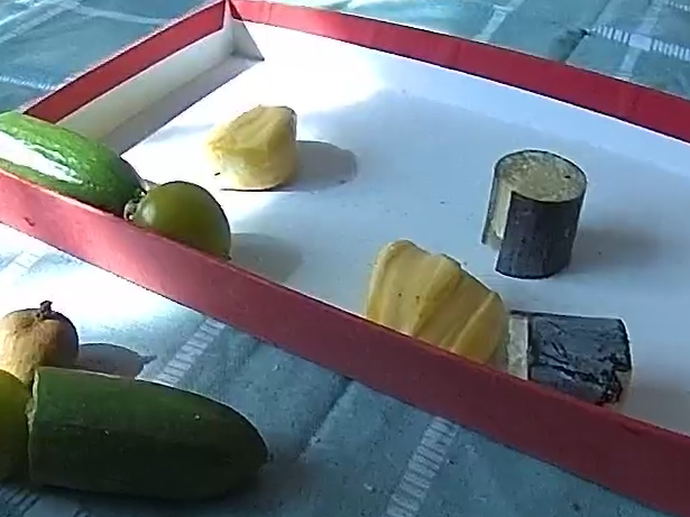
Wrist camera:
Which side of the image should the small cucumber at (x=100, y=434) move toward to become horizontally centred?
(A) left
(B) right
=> (B)
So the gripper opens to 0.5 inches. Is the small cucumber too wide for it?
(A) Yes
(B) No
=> (A)
